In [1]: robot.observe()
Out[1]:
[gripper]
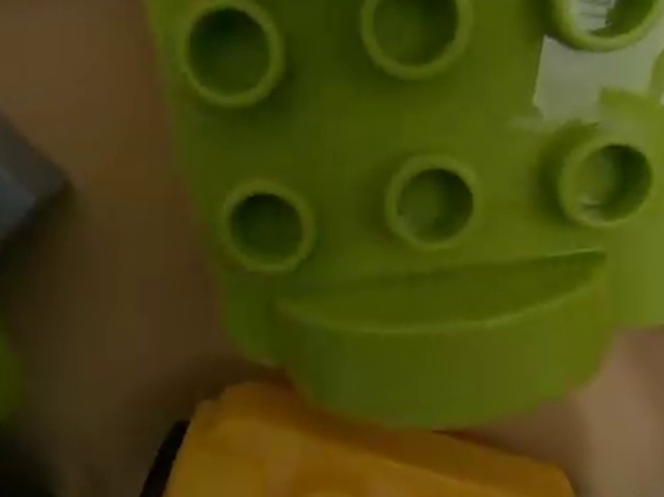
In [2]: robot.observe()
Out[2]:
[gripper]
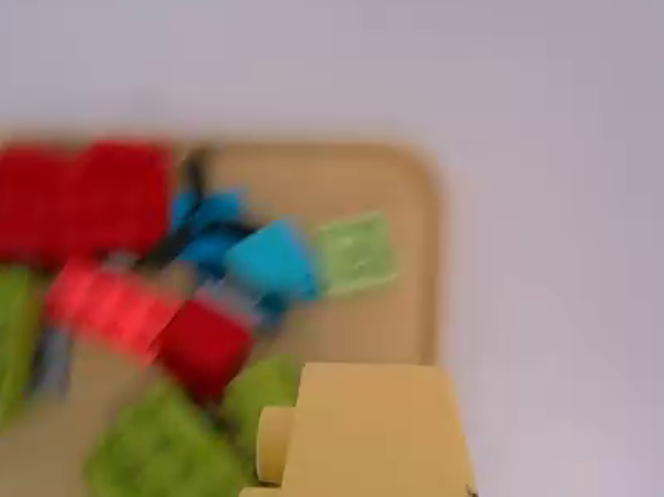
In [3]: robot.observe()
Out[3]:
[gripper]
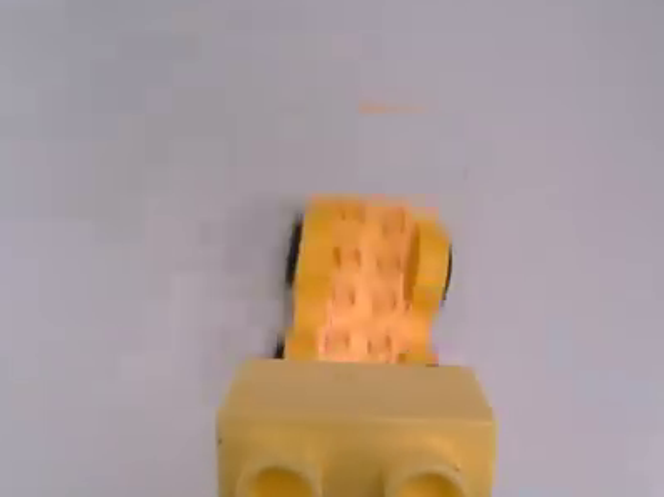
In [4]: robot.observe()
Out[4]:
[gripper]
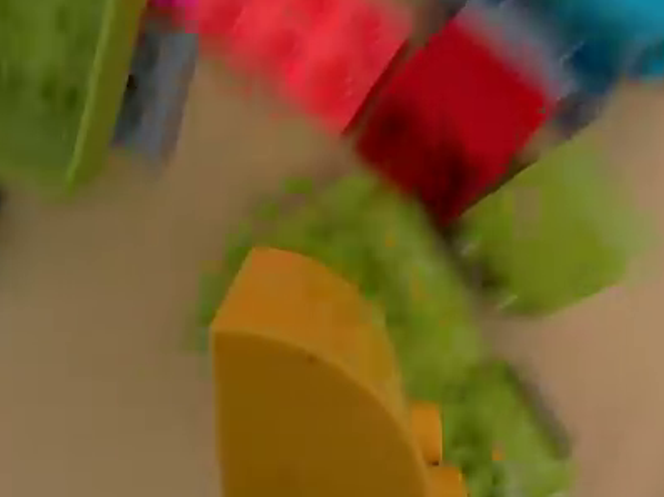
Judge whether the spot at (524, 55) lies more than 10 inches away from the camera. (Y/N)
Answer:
N
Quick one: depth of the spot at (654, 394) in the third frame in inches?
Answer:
~10.9 inches
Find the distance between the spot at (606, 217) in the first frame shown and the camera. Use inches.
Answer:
~2.4 inches
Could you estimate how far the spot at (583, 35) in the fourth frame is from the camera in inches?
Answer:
~5.9 inches
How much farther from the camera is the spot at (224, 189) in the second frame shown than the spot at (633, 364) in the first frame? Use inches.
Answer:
9.5 inches
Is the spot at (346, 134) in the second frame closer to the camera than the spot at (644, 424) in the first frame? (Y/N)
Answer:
N
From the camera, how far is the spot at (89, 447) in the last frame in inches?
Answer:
~7.1 inches
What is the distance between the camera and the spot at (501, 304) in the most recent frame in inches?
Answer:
~6.3 inches
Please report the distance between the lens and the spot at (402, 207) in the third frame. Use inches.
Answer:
~10.3 inches
